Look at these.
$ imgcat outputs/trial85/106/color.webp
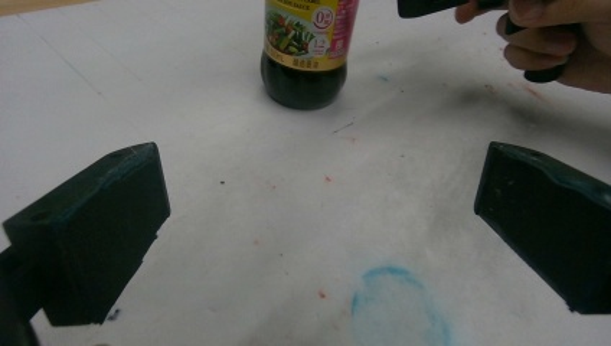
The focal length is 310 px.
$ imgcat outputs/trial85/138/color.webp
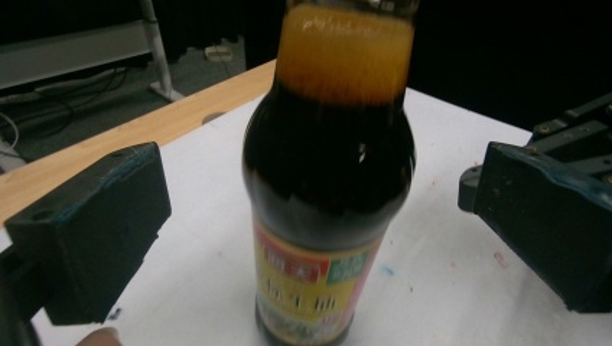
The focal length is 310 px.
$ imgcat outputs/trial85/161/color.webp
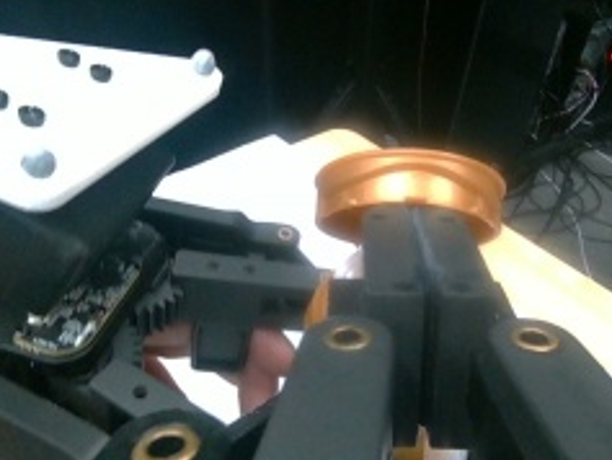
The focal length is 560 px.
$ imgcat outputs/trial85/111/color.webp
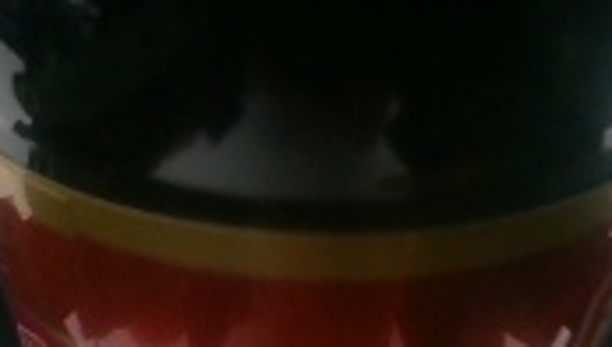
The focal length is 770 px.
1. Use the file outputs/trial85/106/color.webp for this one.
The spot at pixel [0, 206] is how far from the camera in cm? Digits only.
15.4
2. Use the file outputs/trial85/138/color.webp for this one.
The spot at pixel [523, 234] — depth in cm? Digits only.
7.9
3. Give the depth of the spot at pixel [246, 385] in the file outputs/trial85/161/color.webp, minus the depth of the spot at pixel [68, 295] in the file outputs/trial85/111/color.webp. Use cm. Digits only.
13.0
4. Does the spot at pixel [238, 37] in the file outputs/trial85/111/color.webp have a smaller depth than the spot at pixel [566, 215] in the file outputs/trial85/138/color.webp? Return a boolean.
True
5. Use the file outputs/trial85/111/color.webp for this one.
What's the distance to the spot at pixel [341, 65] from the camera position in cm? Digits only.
4.4
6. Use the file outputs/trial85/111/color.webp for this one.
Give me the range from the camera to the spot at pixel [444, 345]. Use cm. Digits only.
5.9
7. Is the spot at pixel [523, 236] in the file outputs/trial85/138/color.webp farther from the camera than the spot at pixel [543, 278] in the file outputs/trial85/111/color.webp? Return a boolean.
True
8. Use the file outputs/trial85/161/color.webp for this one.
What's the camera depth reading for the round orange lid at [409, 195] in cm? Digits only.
11.1
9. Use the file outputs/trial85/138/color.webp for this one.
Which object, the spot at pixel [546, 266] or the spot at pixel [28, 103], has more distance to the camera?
spot at pixel [28, 103]
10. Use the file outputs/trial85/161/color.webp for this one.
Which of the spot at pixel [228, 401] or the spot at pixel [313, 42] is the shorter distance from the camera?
spot at pixel [228, 401]
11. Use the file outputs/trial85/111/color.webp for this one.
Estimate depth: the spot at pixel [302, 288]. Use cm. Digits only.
5.3
